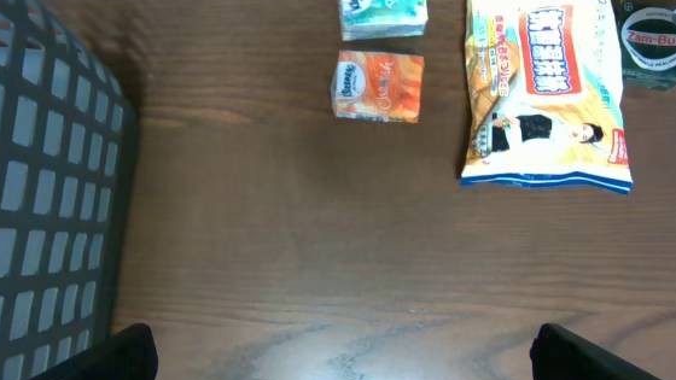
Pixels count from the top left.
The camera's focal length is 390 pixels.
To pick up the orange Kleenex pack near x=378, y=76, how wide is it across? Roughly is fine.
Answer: The orange Kleenex pack near x=378, y=76: about 7 centimeters.
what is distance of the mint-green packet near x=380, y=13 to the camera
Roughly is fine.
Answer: The depth is 33 centimeters.
